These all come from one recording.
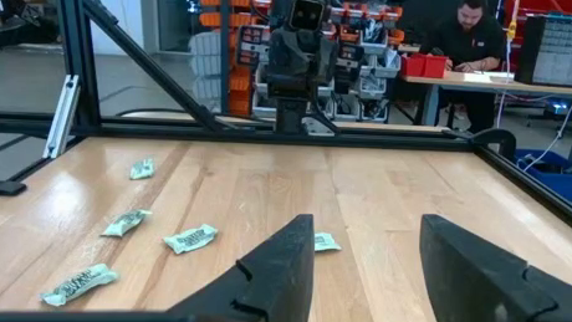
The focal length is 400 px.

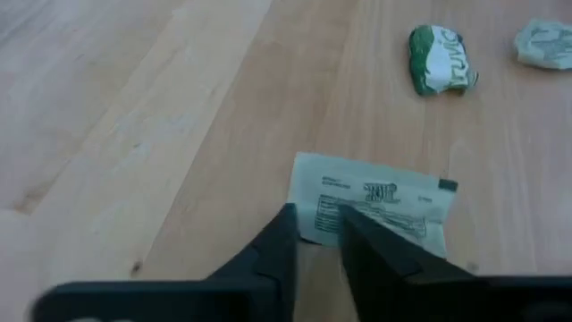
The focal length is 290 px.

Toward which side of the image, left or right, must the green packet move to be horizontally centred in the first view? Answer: right
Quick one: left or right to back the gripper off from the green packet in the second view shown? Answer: left
